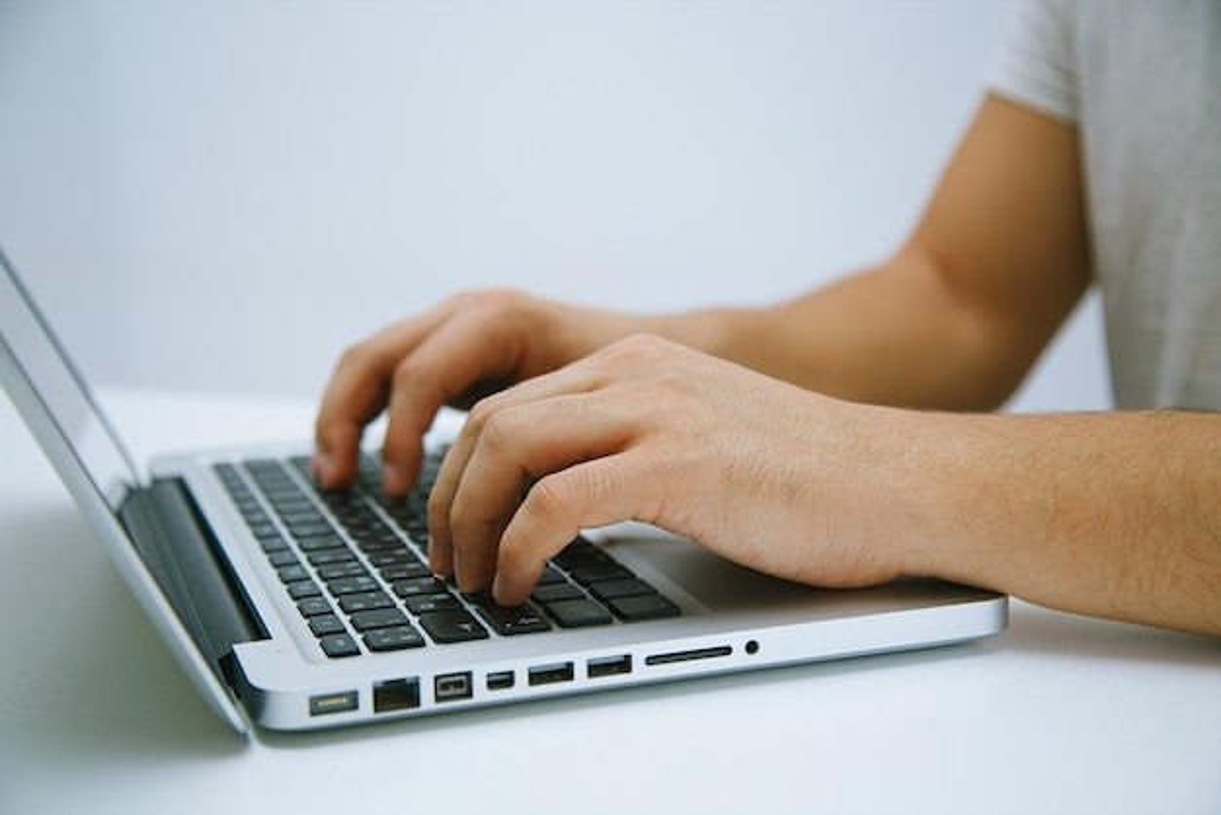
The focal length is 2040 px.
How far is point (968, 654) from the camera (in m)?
0.688
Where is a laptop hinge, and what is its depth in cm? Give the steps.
Pixel: (192, 570)
Edge pixels: (145, 490), (231, 685)
Apparent size = √((231 − 145)² + (685 − 490)²) = 213 px
Actual size ≈ 7.9 cm
Depth = focal length × actual size / apparent size = 2040 × 7.9 / 213 = 75.7 cm
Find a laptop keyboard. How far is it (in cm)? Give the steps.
Pixel: (394, 576)
Edge pixels: (215, 470), (675, 615)
Apparent size = √((675 − 215)² + (615 − 470)²) = 482 px
Actual size ≈ 17.1 cm
Depth = focal length × actual size / apparent size = 2040 × 17.1 / 482 = 72.4 cm
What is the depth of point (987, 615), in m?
0.687
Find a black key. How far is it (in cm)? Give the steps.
Pixel: (512, 619)
Edge pixels: (478, 607), (551, 628)
Apparent size = √((551 − 478)² + (628 − 607)²) = 76 px
Actual size ≈ 2.5 cm
Depth = focal length × actual size / apparent size = 2040 × 2.5 / 76 = 67.1 cm
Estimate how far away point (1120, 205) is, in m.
1.111
